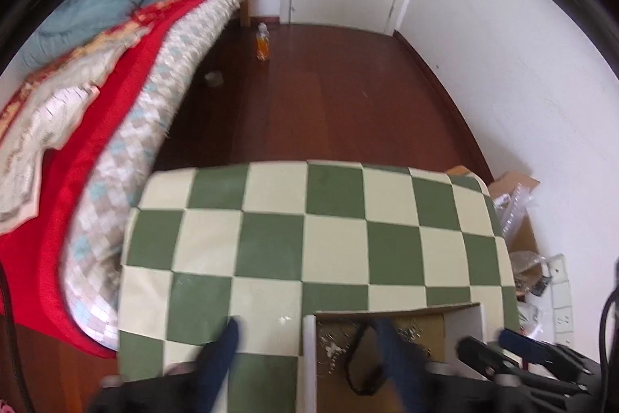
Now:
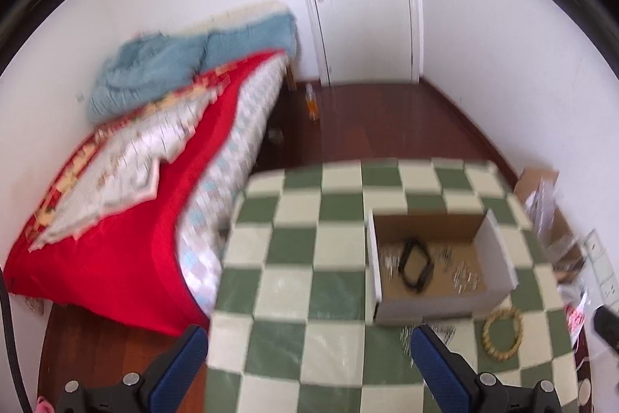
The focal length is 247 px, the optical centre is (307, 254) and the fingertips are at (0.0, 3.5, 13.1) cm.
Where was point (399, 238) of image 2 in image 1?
[348, 320]
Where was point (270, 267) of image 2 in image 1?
[173, 345]
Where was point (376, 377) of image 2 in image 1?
out of view
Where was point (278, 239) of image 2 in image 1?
[180, 296]
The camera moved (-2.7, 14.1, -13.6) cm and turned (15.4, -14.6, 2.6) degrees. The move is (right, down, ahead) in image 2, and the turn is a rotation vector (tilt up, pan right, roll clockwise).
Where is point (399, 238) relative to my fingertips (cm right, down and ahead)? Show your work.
Same point in image 1: (348, 320)
Lens distortion: small
Without the rotation = (348, 320) rotated by (-15.4, 14.6, -2.6) degrees = (433, 405)
Shift in y = 405 - 238 = 167 px
Pixels from centre = 405 - 254 = 151 px
Depth = (focal length · move down - pixels from centre · move ahead) / shift = (247 · 14.1 - 151 · (-13.6)) / 167 = (3482.7 - (-2053.6)) / 167 = 5536.3 / 167 = 33.2 cm
Right of the camera ≈ 12.9 cm
Down from the camera ≈ -2.2 cm
From the fingertips = (right, down, depth) - fingertips = (12.9, -2.2, 33.2) - (0.0, 3.5, 13.1) = (12.9, -5.7, 20.1) cm
If I closed now, would that point be between the fingertips? no
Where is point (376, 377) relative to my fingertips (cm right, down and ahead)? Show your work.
Same point in image 1: out of view, so can't triangulate
Depth ≈ 25.2 cm
Right of the camera ≈ 7.9 cm
Down from the camera ≈ 14.2 cm
From the fingertips = (right, down, depth) - fingertips = (7.9, 14.2, 25.2) - (0.0, 3.5, 13.1) = (7.9, 10.7, 12.1) cm
If I closed now, would that point be between the fingertips? no
